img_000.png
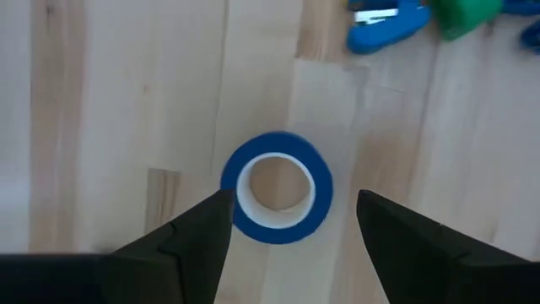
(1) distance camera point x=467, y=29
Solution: 131 mm
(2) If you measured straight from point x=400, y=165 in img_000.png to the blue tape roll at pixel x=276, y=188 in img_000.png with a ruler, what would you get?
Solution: 75 mm
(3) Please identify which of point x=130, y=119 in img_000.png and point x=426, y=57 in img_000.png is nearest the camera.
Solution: point x=426, y=57 in img_000.png
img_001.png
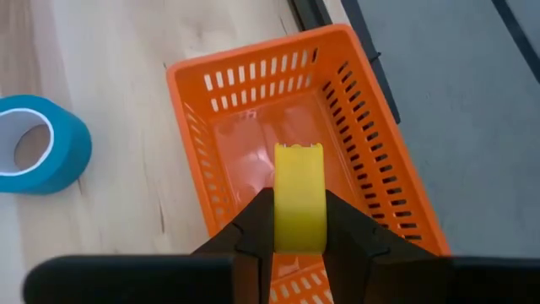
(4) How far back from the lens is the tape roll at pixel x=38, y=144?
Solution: 189 mm
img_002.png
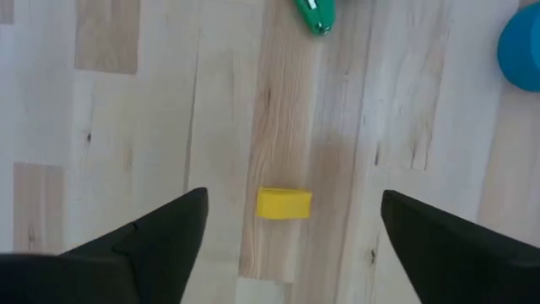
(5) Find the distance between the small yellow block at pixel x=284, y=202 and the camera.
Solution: 188 mm
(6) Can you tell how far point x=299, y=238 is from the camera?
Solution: 208 mm
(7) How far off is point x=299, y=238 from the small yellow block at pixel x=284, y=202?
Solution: 39 mm
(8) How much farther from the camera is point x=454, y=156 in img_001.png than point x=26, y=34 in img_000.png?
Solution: 955 mm
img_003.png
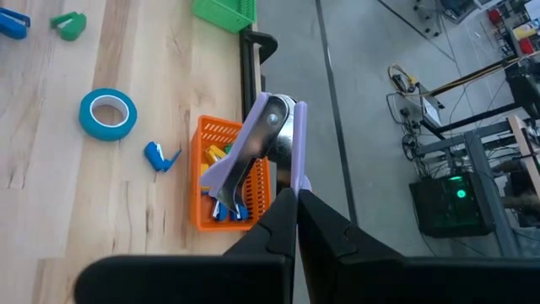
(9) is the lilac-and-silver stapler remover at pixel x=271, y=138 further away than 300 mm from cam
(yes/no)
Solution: no
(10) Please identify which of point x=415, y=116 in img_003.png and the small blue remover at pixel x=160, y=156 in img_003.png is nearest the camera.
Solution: the small blue remover at pixel x=160, y=156 in img_003.png
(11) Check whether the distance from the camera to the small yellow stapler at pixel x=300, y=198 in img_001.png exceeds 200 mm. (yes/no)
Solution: no
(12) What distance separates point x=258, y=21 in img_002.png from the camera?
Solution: 192 mm
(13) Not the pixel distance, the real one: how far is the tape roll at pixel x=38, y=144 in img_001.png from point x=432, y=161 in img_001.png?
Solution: 1249 mm
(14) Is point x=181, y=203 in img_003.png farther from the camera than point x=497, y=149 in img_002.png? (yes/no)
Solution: yes
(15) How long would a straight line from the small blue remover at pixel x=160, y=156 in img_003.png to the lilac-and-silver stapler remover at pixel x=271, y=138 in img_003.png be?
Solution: 289 mm
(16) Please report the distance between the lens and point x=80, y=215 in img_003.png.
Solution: 304 mm
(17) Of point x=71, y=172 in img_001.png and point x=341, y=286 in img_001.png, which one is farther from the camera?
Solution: point x=71, y=172 in img_001.png
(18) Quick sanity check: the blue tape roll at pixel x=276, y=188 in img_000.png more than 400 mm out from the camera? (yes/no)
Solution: no
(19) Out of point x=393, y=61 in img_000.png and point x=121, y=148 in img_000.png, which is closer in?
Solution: point x=393, y=61 in img_000.png
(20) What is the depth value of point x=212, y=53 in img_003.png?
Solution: 488 mm
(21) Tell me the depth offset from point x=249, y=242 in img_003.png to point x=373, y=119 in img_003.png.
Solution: 2427 mm
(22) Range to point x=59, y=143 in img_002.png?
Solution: 203 mm
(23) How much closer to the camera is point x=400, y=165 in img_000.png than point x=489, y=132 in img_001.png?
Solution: 1013 mm
